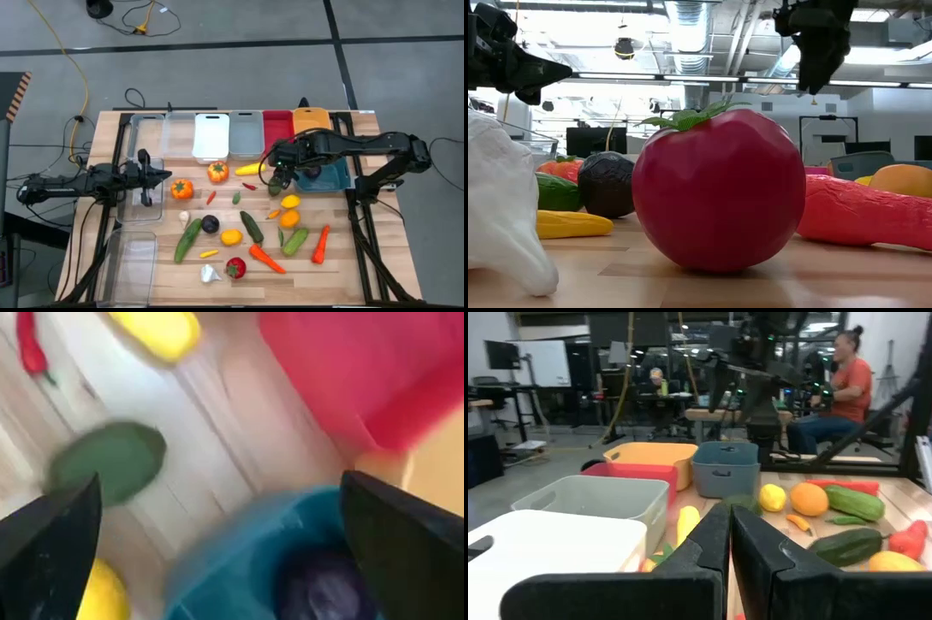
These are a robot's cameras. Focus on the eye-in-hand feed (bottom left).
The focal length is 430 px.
The lateral and vertical move bringing the gripper in line with the dark purple round seen at 324,599 is 0.074 m to the right and 0.135 m down.
Looking down the gripper's axis, the fingertips are behind the dark purple round seen at 324,599 by 0.104 m.
